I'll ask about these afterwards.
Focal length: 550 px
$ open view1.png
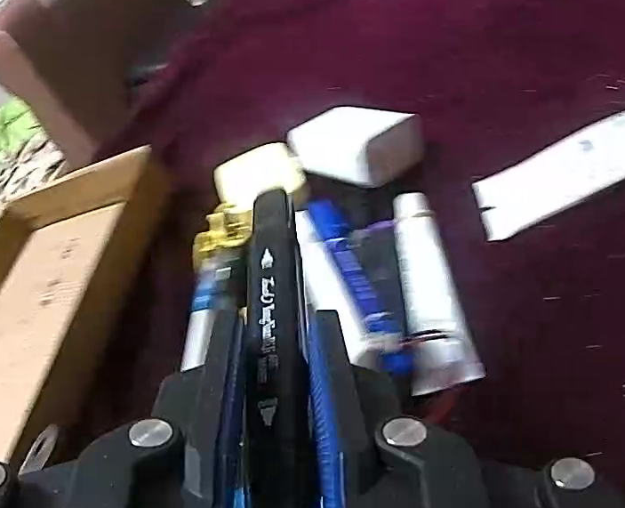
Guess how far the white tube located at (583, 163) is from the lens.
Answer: 0.221 m
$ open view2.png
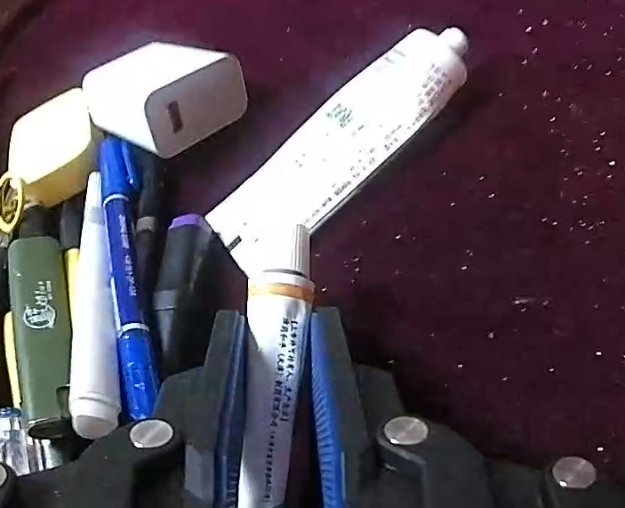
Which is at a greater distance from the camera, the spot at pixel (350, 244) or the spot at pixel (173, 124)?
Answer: The spot at pixel (173, 124)
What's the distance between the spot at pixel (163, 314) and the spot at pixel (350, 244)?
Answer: 0.059 m
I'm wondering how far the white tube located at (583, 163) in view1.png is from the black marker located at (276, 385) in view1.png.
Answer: 0.181 m
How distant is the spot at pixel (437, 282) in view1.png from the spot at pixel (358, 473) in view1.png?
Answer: 0.155 m
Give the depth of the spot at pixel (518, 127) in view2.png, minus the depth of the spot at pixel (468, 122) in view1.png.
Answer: -0.126 m
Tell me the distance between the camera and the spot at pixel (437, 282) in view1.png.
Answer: 0.223 m
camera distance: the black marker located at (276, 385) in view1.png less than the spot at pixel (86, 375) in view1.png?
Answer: Yep
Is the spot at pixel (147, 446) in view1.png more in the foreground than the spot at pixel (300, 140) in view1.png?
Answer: Yep
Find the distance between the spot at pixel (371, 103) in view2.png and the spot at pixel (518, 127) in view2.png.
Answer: 0.049 m
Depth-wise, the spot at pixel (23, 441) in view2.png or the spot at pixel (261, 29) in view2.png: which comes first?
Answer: The spot at pixel (23, 441) in view2.png
